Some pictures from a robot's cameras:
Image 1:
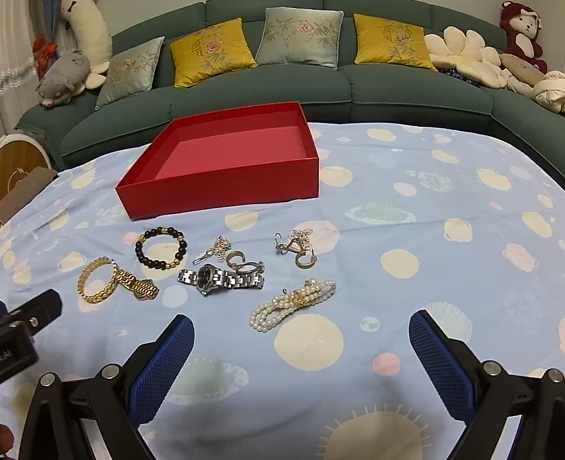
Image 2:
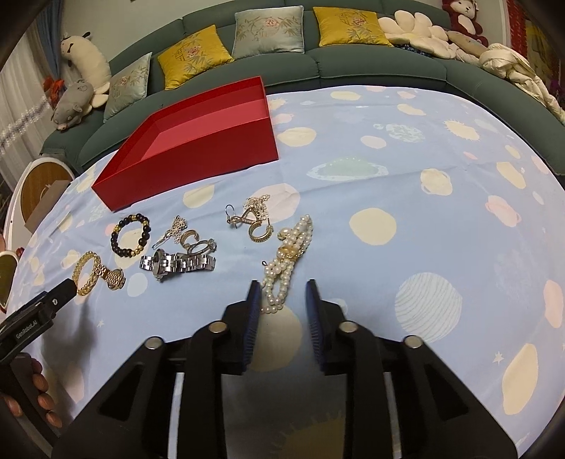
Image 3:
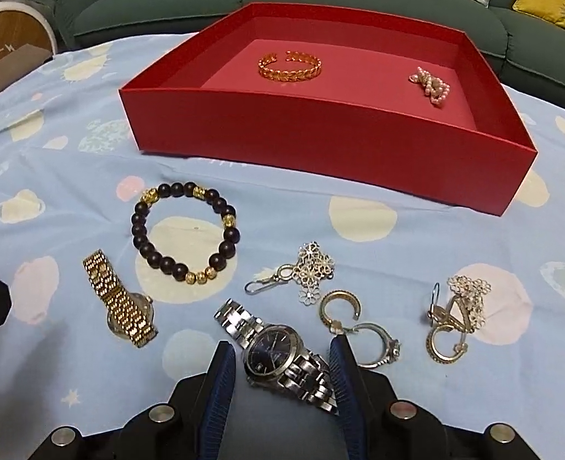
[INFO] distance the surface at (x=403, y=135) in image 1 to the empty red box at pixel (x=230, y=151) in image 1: 297 mm
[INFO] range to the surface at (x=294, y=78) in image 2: 724 mm
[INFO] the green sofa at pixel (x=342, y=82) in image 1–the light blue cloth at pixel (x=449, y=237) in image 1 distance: 865 mm
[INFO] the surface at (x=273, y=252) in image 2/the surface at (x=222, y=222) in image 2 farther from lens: the surface at (x=222, y=222) in image 2
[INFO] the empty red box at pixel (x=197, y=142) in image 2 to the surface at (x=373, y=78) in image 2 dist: 883 mm
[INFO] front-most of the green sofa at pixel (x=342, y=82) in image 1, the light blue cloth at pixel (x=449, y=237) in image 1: the light blue cloth
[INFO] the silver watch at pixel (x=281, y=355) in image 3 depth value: 116 mm
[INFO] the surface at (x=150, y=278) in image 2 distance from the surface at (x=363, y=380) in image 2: 171 mm
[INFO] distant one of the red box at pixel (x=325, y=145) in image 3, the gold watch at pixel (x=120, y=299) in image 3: the red box
